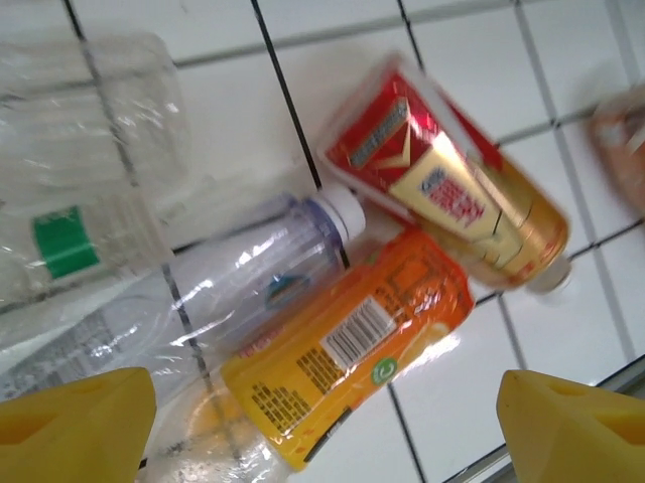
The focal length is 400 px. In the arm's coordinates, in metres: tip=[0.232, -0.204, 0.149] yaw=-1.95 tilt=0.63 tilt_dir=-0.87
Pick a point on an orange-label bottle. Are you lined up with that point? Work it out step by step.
Orange-label bottle: at (349, 351)
Going straight down, the gripper lands at: (248, 327)
Gap right in the image ≈ 0.039 m
Gap up in the image ≈ -0.007 m
Image right, in the arm's axes = (cos(yaw), sin(yaw)) = (cos(-1.95), sin(-1.95)) = (-0.370, -0.929)
Image up, in the arm's axes = (-sin(yaw), cos(yaw)) = (0.929, -0.370)
Move = gap right · image right + gap up · image up = 0.039 · (-0.370, -0.929) + (-0.007) · (0.929, -0.370) = (-0.021, -0.034) m
Goal = tip + move = (0.232, -0.204) + (-0.021, -0.034) = (0.211, -0.238) m
Distance to move = √((-0.021)² + (-0.034)²) = 0.040 m
Lined up (within 0.02 m)? 0.040 ≥ 0.02, so no
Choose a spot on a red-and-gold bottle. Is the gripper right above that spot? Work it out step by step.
Red-and-gold bottle: at (455, 196)
Going straight down, the gripper lands at: (248, 327)
Gap right in the image ≈ 0.094 m
Gap up in the image ≈ 0.067 m
Image right, in the arm's axes = (cos(yaw), sin(yaw)) = (cos(-1.95), sin(-1.95)) = (-0.370, -0.929)
Image up, in the arm's axes = (-sin(yaw), cos(yaw)) = (0.929, -0.370)
Move = gap right · image right + gap up · image up = 0.094 · (-0.370, -0.929) + 0.067 · (0.929, -0.370) = (0.027, -0.112) m
Goal = tip + move = (0.232, -0.204) + (0.027, -0.112) = (0.259, -0.316) m
Distance to move = √(0.027² + (-0.112)²) = 0.115 m
Lined up (within 0.02 m)? 0.115 ≥ 0.02, so no
